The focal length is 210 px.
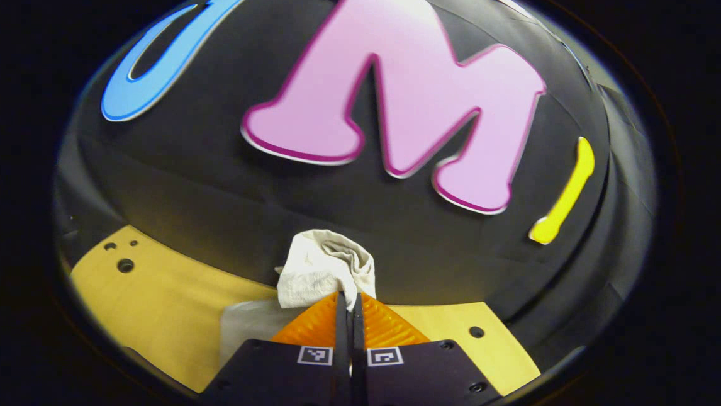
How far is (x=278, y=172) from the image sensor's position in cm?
19.7

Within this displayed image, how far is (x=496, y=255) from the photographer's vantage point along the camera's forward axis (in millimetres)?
309

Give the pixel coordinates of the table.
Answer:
(158,294)

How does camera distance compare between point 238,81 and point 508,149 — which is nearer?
point 238,81

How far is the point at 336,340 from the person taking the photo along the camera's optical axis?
77mm

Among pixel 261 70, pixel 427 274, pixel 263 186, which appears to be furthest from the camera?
pixel 427 274

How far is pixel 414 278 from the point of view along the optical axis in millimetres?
312

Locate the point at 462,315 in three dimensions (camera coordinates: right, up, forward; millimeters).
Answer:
(271, -330, 400)

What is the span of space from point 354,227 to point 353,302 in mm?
127

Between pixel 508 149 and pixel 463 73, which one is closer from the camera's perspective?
pixel 463 73

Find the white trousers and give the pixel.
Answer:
(325, 269)

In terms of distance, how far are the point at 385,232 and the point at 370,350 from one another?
0.189 meters

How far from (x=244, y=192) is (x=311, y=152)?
0.313 ft

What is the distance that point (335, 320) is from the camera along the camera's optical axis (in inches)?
3.78

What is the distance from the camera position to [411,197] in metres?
0.229

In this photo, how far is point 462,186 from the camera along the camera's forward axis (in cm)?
22.5

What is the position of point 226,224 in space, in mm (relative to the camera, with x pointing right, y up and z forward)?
(-179, -32, 225)

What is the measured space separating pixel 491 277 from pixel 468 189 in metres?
0.287

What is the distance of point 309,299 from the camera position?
13.4 centimetres
